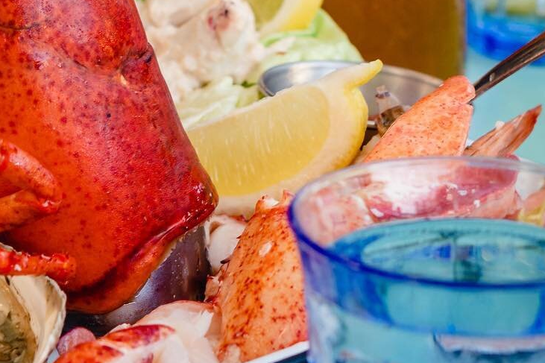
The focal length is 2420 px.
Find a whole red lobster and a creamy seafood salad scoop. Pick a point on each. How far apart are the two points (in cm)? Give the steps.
Whole red lobster: pixel (6, 60), depth ≈ 67.9 cm
Creamy seafood salad scoop: pixel (221, 39), depth ≈ 76.3 cm
Offset across the image ≈ 6.7 cm
Depth offset = 76.3 - 67.9 = 8.4 cm
Straight-line distance = √(offset across the image² + depth offset²) = √(6.7² + 8.4²) = 10.7 cm
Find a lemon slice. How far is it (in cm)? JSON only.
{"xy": [285, 138], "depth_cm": 70.1}
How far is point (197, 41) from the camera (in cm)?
76.5
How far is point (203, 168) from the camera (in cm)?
71.1
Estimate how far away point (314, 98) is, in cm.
70.1
